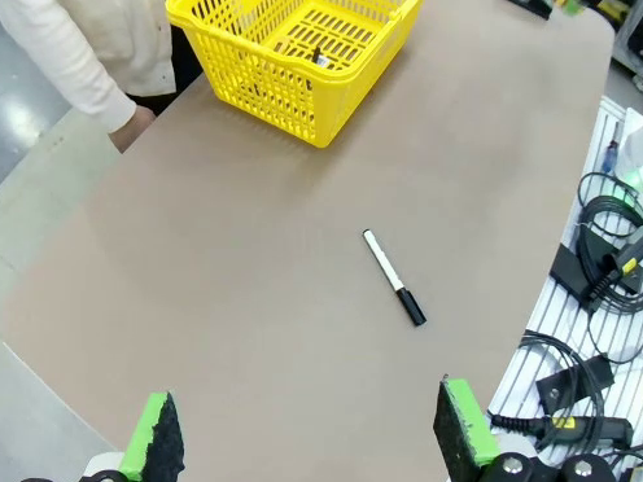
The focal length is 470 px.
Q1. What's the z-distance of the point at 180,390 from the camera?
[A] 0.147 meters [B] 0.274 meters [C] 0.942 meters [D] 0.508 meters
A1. [D] 0.508 meters

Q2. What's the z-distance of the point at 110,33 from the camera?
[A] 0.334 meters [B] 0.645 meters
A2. [B] 0.645 meters

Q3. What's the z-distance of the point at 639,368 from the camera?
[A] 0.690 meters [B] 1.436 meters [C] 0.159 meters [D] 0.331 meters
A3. [A] 0.690 meters

